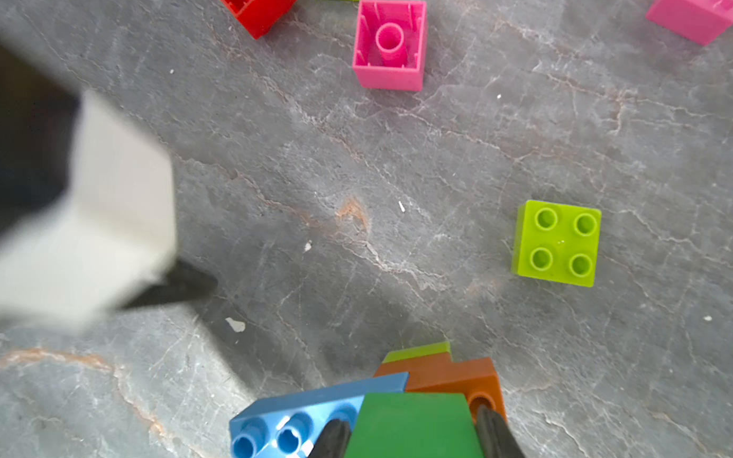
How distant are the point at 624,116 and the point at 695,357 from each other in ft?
0.361

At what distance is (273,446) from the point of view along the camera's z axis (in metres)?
0.126

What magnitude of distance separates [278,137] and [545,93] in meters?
0.141

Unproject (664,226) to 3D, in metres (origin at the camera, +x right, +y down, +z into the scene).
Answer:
(0.141, -0.001, 0.151)

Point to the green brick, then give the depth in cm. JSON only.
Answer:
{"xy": [414, 444], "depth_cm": 8.1}

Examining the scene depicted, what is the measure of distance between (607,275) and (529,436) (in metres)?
0.080

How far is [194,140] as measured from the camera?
0.211 metres

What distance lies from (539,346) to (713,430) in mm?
82

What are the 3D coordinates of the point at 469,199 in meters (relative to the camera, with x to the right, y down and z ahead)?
(0.053, -0.014, 0.173)

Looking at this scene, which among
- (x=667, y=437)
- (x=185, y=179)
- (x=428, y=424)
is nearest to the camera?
(x=428, y=424)

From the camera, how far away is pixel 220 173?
0.206 metres

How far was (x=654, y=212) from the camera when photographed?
0.153 metres

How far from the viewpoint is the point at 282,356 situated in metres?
0.190

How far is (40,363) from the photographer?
8.76 inches

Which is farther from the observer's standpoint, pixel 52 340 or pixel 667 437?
pixel 52 340

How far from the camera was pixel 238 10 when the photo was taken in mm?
189

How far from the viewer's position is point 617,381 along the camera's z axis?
0.151 metres

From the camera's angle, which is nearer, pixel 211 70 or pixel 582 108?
pixel 582 108
